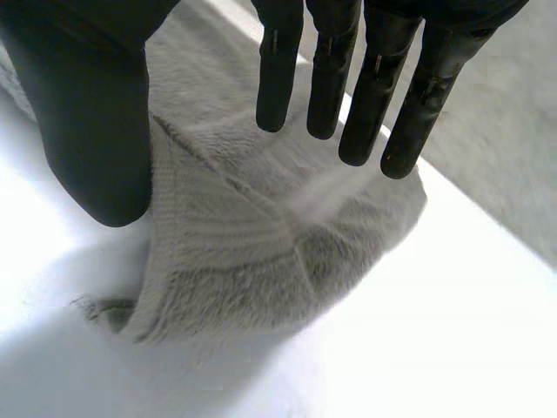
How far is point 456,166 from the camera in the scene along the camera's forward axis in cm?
58.4

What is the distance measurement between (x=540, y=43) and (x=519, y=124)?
4.46 inches

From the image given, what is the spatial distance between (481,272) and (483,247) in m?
0.061

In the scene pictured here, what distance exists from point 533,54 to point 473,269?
0.339m

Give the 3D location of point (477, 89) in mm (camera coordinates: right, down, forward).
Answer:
(321, -186, 541)

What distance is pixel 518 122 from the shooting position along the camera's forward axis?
0.523m

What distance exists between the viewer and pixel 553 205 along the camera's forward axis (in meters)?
0.525

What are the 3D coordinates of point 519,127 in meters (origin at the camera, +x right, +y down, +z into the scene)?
(0.376, -0.121, 0.524)

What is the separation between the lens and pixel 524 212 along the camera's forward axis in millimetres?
548

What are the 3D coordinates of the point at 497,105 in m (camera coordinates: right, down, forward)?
(0.348, -0.157, 0.532)

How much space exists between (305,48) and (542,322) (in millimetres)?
583

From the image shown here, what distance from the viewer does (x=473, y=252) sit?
1.433 ft

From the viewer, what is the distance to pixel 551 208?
528mm

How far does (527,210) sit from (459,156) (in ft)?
0.439

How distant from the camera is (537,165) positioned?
0.524 meters

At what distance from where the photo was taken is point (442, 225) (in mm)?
442

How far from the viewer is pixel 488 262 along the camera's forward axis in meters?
0.435
